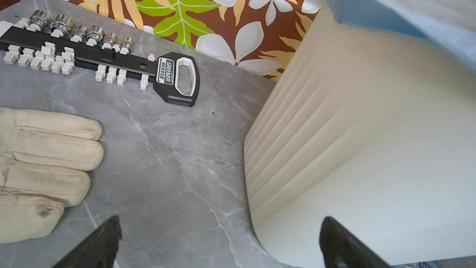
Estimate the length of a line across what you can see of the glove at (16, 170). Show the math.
Physical size ≈ 13.7 cm
Edge pixels: (16, 109), (16, 241)
Size in the image = 241 - 109 = 132 px
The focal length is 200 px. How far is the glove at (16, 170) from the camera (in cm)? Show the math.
Distance from the camera = focal length * physical size / size in the image = 200 * 13.7 / 132 = 20.8 cm
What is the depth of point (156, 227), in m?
0.23
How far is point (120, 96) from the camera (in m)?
0.33
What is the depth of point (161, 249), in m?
0.22
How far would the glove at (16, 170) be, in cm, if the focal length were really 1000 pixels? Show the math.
Distance from the camera = focal length * physical size / size in the image = 1000 * 13.7 / 132 = 103.8 cm
